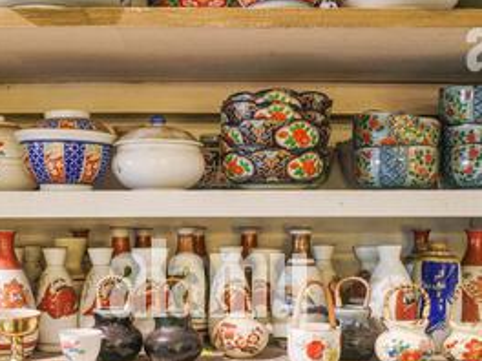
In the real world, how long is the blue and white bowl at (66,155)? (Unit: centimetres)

The maximum extent of the blue and white bowl at (66,155) is roughly 11.0 centimetres.

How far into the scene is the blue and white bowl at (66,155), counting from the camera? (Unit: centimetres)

The depth of the blue and white bowl at (66,155) is 121.7 centimetres.

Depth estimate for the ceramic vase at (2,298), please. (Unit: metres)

In camera coordinates, the ceramic vase at (2,298) has a depth of 1.282 metres.

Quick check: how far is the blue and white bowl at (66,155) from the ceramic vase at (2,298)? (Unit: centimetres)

The segment joining the blue and white bowl at (66,155) and the ceramic vase at (2,298) has a length of 21.8 centimetres.

